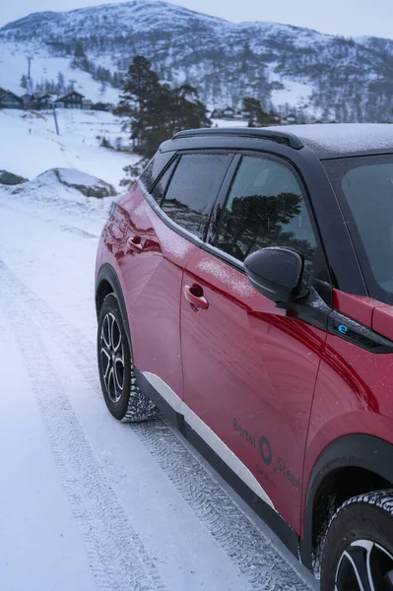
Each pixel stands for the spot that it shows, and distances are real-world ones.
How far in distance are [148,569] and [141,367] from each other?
1123 mm

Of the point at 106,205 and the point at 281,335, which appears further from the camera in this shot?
the point at 106,205

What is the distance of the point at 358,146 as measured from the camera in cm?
220

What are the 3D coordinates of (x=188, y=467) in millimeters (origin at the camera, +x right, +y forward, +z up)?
(-44, 3234, -953)

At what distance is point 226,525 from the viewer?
2.74 meters

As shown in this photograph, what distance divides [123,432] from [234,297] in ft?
5.63

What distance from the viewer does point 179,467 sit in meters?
3.23

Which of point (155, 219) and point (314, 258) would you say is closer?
point (314, 258)

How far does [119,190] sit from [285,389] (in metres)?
22.9

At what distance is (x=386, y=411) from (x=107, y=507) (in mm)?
1825

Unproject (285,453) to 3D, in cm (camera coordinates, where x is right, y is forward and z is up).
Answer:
(30, 197, -53)

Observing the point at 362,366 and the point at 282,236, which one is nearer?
the point at 362,366

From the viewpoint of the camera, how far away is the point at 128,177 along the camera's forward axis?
27609 millimetres

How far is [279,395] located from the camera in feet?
6.49

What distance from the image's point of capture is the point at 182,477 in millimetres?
3135

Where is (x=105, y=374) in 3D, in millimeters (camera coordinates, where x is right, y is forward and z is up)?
(-611, 3938, -535)

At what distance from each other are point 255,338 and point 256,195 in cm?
65

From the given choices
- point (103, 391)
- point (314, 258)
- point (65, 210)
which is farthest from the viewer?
point (65, 210)

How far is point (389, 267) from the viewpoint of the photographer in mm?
1876

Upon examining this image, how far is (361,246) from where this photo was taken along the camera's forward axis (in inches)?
73.7

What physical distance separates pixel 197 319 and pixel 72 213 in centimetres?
1020

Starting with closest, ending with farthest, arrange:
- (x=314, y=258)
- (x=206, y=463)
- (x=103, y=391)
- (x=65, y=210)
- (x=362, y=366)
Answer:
(x=362, y=366)
(x=314, y=258)
(x=206, y=463)
(x=103, y=391)
(x=65, y=210)

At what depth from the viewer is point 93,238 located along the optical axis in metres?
9.62
